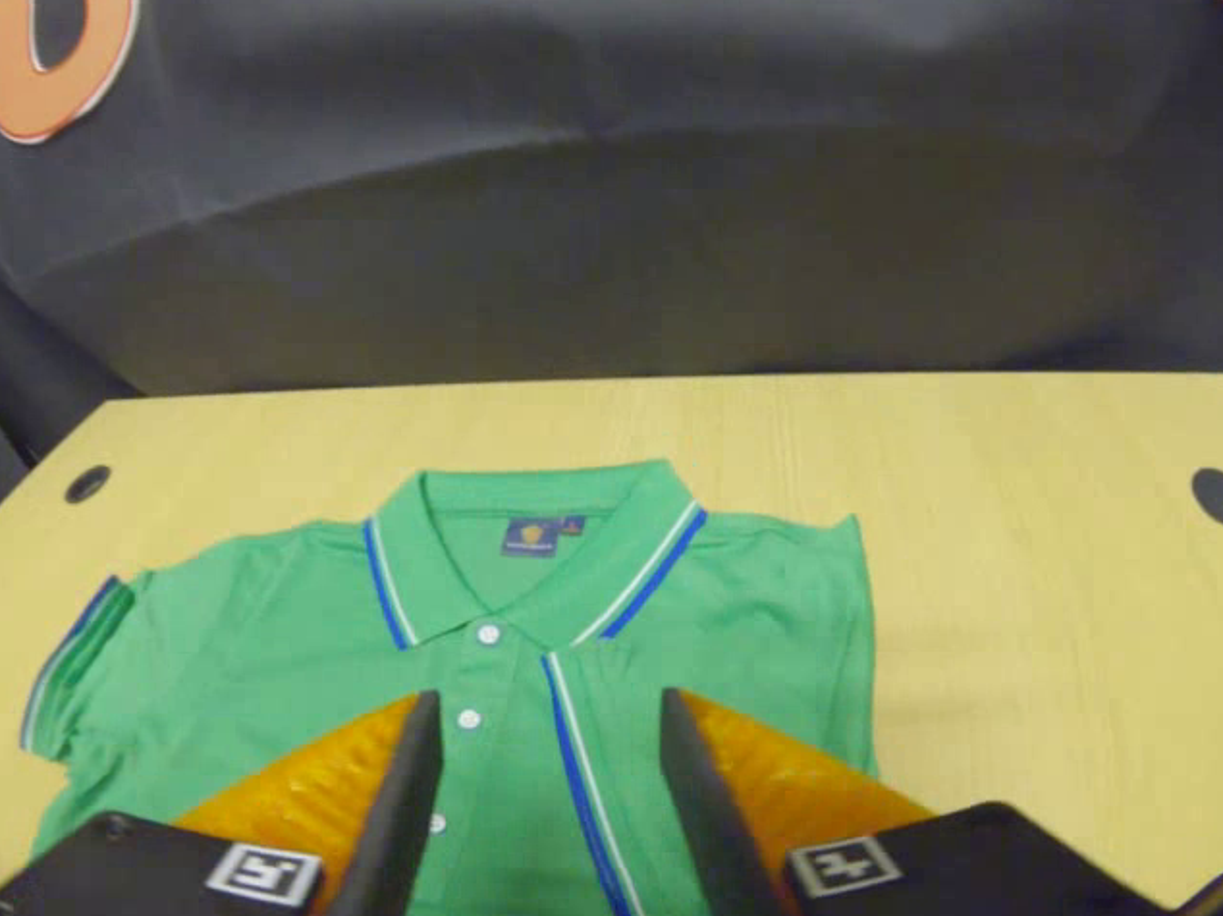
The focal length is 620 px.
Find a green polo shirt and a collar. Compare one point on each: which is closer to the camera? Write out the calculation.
Green polo shirt: at (543, 596), depth: about 27.0 cm
Collar: at (637, 500), depth: about 31.2 cm
Depths: 27.0 < 31.2
Closer: green polo shirt
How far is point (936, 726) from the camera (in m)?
0.176
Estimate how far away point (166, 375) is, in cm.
53.0
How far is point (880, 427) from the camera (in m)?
0.328
